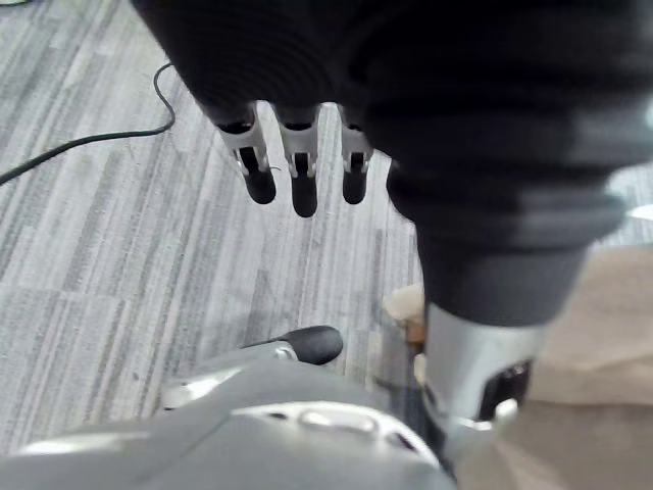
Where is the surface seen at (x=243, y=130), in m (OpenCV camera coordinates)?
(-0.036, -0.048, 0.120)

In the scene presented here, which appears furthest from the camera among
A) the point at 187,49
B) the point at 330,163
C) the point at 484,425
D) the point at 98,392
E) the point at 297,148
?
the point at 330,163

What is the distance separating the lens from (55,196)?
0.558 meters

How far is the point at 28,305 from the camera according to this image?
1.639 feet

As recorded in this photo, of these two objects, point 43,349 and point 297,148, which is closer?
point 297,148

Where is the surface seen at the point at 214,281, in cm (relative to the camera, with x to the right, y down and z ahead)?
(-21.9, 4.9, 56.0)

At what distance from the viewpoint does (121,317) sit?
0.518 metres

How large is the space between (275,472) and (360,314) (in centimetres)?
46.7

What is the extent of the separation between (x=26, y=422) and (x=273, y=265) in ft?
1.430

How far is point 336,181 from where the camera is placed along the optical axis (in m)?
0.656

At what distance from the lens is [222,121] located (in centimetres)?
10.3

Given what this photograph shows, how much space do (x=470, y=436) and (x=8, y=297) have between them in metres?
0.702

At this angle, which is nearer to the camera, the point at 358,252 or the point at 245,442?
the point at 245,442

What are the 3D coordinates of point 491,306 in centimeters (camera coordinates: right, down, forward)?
(3.5, 1.2, 6.9)

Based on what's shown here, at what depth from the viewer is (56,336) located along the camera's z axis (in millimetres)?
493

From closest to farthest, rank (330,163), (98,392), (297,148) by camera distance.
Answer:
1. (297,148)
2. (98,392)
3. (330,163)

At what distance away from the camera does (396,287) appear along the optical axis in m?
0.613

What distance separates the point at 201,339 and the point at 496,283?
0.552 m

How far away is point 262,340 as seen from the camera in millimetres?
544

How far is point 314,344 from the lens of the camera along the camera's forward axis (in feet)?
1.713

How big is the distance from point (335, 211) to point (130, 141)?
0.428 m

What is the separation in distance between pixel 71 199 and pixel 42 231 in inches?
2.82

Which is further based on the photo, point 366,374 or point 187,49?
point 366,374
